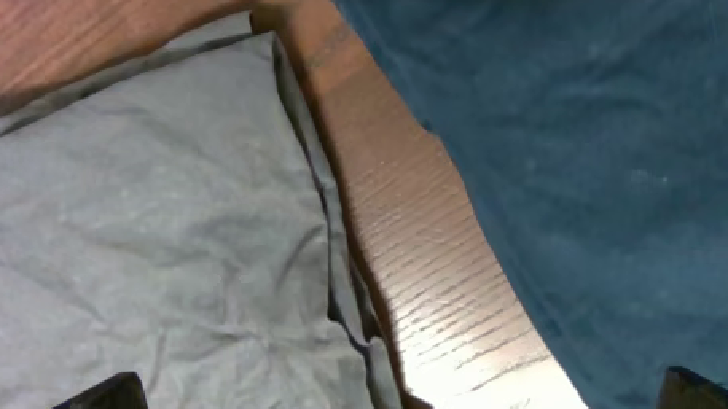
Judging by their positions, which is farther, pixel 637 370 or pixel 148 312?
pixel 148 312

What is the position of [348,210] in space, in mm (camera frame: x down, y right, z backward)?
(3, -7, -252)

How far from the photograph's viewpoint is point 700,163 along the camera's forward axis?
21.6 cm

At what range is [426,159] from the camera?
24.1cm

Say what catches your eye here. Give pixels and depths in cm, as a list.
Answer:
- grey hem (101, 258): 27.8 cm
- navy cloth (657, 147): 21.8 cm

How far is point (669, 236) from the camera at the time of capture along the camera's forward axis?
223 mm

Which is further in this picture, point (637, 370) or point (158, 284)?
point (158, 284)

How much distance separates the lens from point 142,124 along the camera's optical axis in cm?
26.1

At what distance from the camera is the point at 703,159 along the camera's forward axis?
0.216m

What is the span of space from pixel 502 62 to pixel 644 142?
7.1 centimetres

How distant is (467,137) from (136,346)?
0.680 ft

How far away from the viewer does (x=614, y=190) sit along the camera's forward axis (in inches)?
8.83

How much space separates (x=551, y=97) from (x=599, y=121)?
2.3 centimetres

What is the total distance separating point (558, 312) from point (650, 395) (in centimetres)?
6.1

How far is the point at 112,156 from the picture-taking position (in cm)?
26.6

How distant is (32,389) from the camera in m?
0.300

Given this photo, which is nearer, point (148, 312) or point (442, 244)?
point (442, 244)

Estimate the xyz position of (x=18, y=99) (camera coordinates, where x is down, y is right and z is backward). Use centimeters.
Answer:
(-5.2, -17.2, -27.0)
